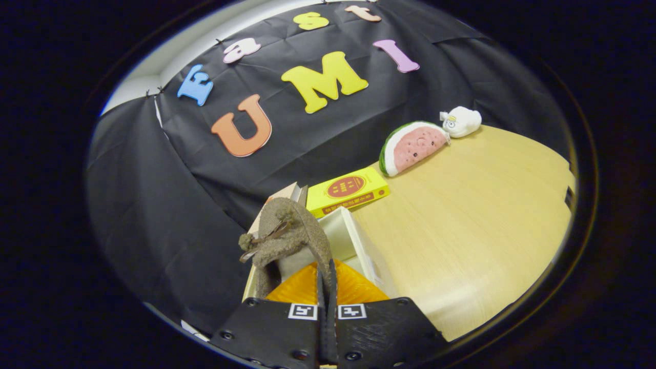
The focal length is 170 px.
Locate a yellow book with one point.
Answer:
(348,190)

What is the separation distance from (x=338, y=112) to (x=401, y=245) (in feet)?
2.304

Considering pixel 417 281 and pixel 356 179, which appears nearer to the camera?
pixel 417 281

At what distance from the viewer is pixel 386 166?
1.826 feet

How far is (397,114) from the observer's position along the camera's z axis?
2.422 feet

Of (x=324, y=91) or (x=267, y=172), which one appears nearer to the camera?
(x=324, y=91)

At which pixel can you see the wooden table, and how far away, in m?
(471, 220), 0.257 m

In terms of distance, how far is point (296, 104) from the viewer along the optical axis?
2.273 feet

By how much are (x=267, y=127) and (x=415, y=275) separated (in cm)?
87.5

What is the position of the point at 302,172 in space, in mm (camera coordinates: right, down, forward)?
(-157, -86, 847)

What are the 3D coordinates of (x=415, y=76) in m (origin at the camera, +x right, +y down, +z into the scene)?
(0.462, -0.713, 0.620)

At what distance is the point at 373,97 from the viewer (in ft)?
2.278

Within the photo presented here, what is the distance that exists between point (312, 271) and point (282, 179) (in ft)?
2.578

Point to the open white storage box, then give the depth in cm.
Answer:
(359, 240), 20.4 cm

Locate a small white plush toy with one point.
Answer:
[461,121]

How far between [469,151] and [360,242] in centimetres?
56.3

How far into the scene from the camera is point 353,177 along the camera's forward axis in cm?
60.1

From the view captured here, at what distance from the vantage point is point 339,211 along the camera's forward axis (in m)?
0.275

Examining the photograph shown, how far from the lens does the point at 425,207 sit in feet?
1.242

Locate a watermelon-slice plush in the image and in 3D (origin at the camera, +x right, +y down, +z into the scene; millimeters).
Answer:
[412, 146], at (276, -159, 509)

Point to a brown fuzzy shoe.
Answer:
[287, 225]

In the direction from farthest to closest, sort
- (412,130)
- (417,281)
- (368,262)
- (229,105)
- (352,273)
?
(229,105) > (412,130) > (417,281) > (368,262) > (352,273)

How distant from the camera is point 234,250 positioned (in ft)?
2.604
